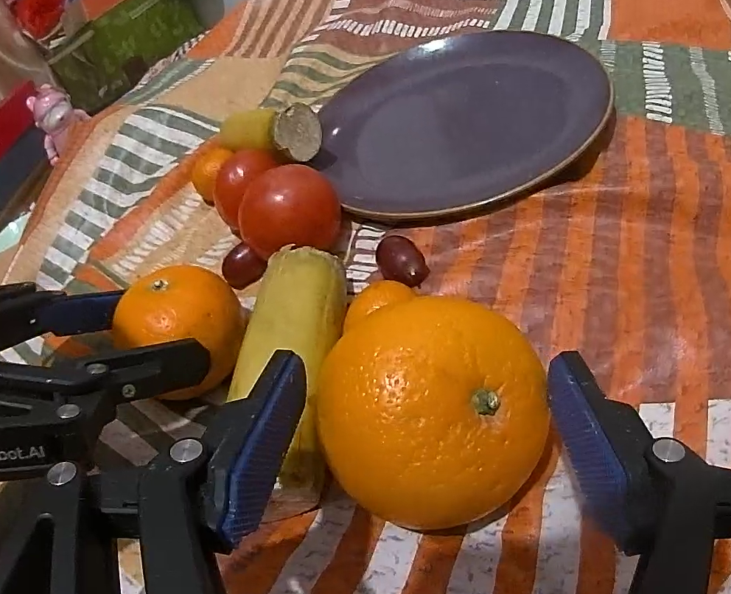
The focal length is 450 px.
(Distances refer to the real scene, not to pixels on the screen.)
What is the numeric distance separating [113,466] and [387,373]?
0.396 ft

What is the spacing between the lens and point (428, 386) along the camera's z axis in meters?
0.107

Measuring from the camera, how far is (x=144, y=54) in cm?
123.0

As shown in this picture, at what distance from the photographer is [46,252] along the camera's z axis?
0.333 meters

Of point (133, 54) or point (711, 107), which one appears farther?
point (133, 54)

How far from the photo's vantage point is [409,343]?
112 mm

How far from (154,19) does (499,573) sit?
1680mm

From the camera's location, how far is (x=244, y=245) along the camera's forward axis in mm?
233

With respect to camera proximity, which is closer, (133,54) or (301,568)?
(301,568)

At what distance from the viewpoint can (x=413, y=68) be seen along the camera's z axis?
0.296 meters

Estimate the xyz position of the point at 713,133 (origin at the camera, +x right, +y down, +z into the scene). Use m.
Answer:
(0.193, -0.088, 0.188)

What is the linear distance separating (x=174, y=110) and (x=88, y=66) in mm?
1266

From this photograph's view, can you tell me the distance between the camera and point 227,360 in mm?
184

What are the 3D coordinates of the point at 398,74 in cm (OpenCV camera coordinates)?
(2.1, -15.8, 29.8)

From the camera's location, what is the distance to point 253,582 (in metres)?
0.117

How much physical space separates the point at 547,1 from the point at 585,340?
355mm

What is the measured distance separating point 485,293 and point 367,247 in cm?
6.7

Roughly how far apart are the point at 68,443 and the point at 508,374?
0.122 meters

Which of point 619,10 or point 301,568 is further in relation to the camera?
point 619,10

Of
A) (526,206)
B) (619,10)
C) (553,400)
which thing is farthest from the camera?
(619,10)

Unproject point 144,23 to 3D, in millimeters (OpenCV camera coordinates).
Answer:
(-773, -869, 1192)

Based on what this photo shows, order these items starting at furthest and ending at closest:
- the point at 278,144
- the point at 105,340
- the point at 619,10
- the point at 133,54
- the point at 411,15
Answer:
the point at 133,54
the point at 411,15
the point at 619,10
the point at 278,144
the point at 105,340

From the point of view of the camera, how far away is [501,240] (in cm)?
19.2
